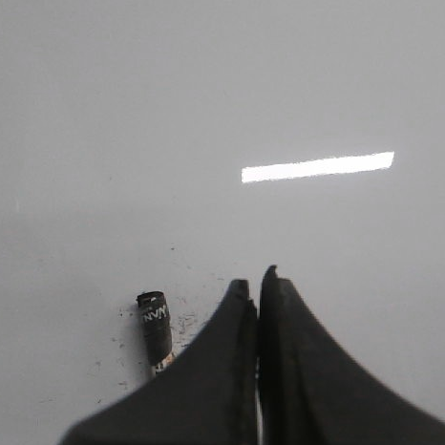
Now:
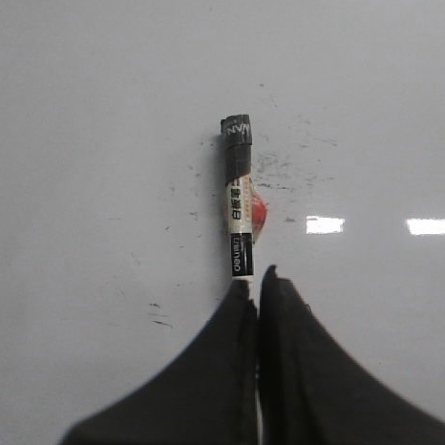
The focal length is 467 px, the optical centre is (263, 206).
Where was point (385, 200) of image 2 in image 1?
hidden
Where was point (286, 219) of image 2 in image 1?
hidden
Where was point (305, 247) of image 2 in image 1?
hidden
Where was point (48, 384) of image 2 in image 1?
out of view
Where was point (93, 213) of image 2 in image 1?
[22, 399]
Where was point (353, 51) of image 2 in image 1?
[257, 204]
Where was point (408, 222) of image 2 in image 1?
hidden
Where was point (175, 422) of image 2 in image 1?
on the gripper
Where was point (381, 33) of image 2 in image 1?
[281, 185]
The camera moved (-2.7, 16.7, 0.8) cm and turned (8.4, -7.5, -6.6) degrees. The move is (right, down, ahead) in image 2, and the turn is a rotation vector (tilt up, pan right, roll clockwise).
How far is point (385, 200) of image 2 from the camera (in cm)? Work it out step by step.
Match in image 1: hidden, so can't triangulate
Depth by eye ≈ 33.3 cm
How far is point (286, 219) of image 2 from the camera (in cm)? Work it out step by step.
Match in image 1: hidden, so can't triangulate
Depth by eye ≈ 33.2 cm
